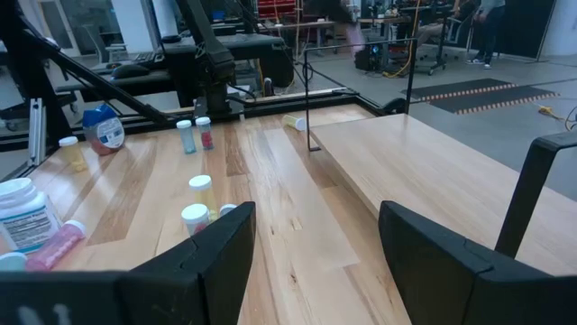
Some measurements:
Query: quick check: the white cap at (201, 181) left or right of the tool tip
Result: From what I can see, left.
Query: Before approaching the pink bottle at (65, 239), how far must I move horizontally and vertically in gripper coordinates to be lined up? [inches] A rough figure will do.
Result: It's 11 in to the left and 6 in down in the gripper's frame.
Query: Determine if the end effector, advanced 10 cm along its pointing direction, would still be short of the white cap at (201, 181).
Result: yes
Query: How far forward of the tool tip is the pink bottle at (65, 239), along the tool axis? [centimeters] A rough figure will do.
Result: Approx. 20 cm.
